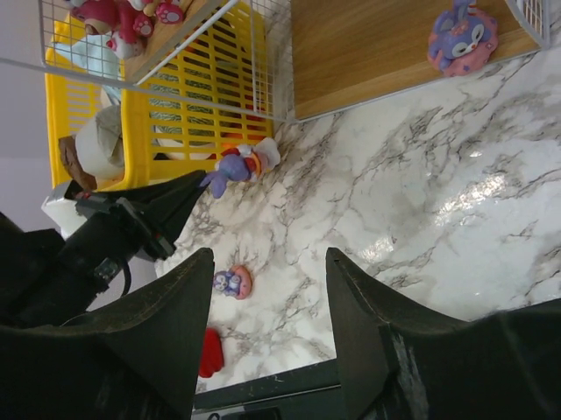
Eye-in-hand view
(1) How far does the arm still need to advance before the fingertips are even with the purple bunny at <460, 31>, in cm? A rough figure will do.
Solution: 21cm
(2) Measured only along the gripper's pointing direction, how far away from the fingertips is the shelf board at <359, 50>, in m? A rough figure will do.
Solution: 0.33m
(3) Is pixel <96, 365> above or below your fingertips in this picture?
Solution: below
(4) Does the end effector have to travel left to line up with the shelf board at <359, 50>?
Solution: no
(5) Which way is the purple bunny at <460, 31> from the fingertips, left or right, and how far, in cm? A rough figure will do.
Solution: right 15cm
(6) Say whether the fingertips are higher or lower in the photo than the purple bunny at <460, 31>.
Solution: lower
